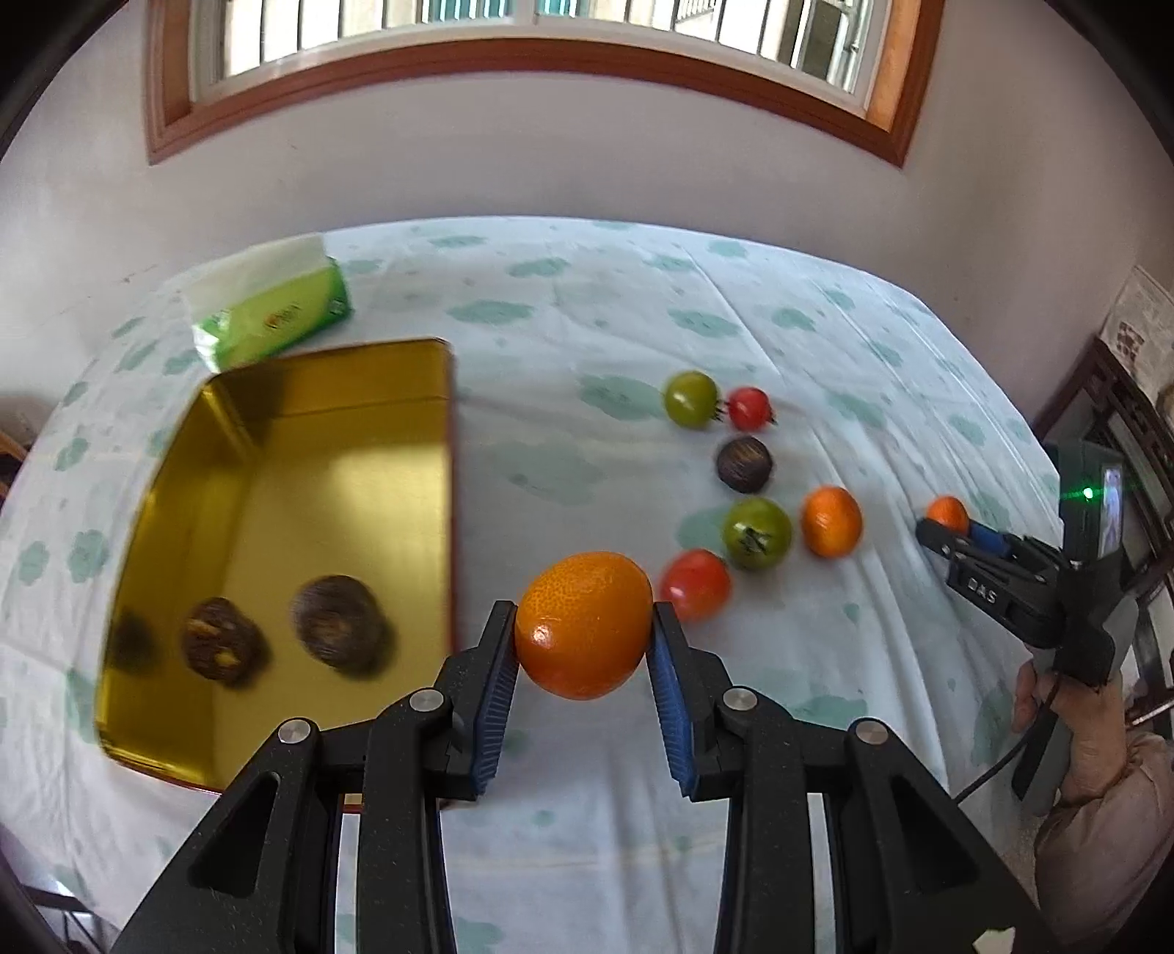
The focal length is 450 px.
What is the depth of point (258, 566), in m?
0.193
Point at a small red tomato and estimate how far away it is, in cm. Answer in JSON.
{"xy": [695, 581], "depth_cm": 19.1}
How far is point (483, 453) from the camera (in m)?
0.256
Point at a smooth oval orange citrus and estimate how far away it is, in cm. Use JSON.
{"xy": [947, 511], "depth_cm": 23.8}
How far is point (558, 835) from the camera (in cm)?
14.2
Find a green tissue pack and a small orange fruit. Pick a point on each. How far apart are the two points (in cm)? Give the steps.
Green tissue pack: at (266, 296), depth ≈ 26.4 cm
Small orange fruit: at (585, 617), depth ≈ 10.4 cm
Gap across the image ≈ 31.1 cm
Depth gap = 26.4 − 10.4 = 16.0 cm
Total distance = √(gap across the image² + depth gap²) = √(31.1² + 16.0²) = 35.0 cm
